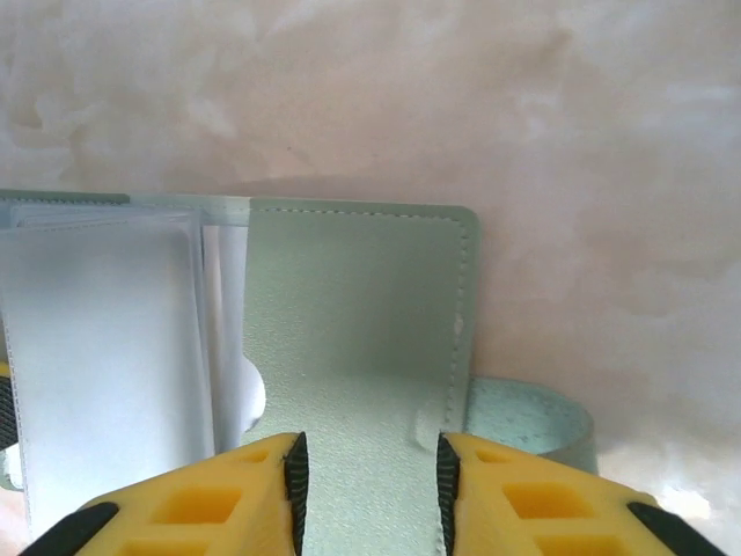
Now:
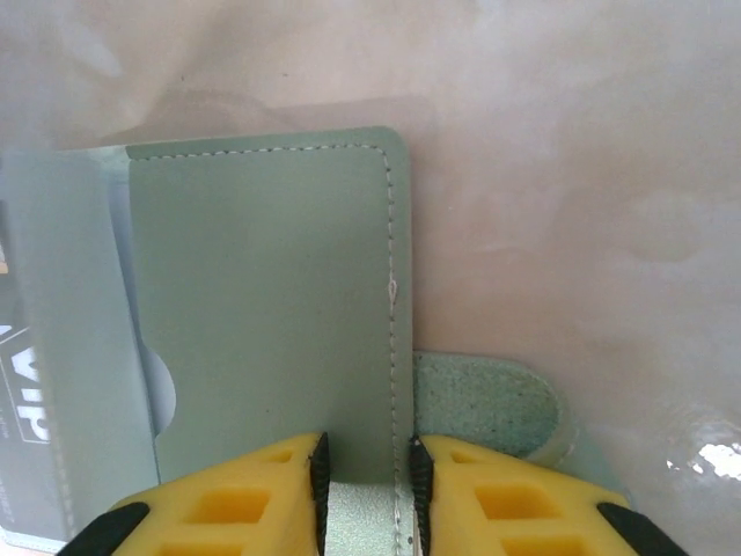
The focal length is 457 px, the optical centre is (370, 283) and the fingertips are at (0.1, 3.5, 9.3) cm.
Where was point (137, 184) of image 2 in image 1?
[251, 229]
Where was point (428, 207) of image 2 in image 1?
[490, 267]
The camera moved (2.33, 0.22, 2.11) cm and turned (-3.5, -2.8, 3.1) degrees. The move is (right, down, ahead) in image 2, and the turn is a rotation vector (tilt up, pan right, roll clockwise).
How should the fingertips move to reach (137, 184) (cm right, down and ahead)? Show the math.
Match in image 1: (251, 229)
Lens distortion: small
Without the rotation = (251, 229) rotated by (3.5, 2.8, -3.1) degrees = (270, 207)
Parallax in x = 270 - 137 = 133 px
Pixels from centre = 270 - 370 = -100 px
Depth = (focal length · move right - pixels from centre · move ahead) / parallax = (457 · 2.33 - (-100) · 2.11) / 133 = (1064.81 - (-211)) / 133 = 1275.81 / 133 = 9.6 cm
Right of the camera = (x - centre x) · depth / focal length = (137 - 370) · 9.6 / 457 = -4.9 cm
Down from the camera = (y - centre y) · depth / focal length = (184 - 283) · 9.6 / 457 = -2.1 cm
From the fingertips = (right, down, depth) - fingertips = (-4.9, -2.1, 9.6) - (0.1, 3.5, 9.3) = (-5.0, -5.6, 0.3) cm
If I closed now, would that point be between the fingertips? no
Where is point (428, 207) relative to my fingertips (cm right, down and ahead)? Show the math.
Match in image 1: (490, 267)
Lens distortion: small
Without the rotation = (490, 267) rotated by (3.5, 2.8, -3.1) degrees = (513, 231)
Parallax in x = 513 - 428 = 85 px
Pixels from centre = 513 - 370 = 143 px
Depth = (focal length · move right - pixels from centre · move ahead) / parallax = (457 · 2.33 - 143 · 2.11) / 85 = (1064.81 - 301.73) / 85 = 763.08 / 85 = 9.0 cm
Right of the camera = (x - centre x) · depth / focal length = (428 - 370) · 9.0 / 457 = 1.1 cm
Down from the camera = (y - centre y) · depth / focal length = (207 - 283) · 9.0 / 457 = -1.5 cm
From the fingertips = (right, down, depth) - fingertips = (1.1, -1.5, 9.0) - (0.1, 3.5, 9.3) = (1.0, -5.0, -0.3) cm
If I closed now, would that point be between the fingertips? no
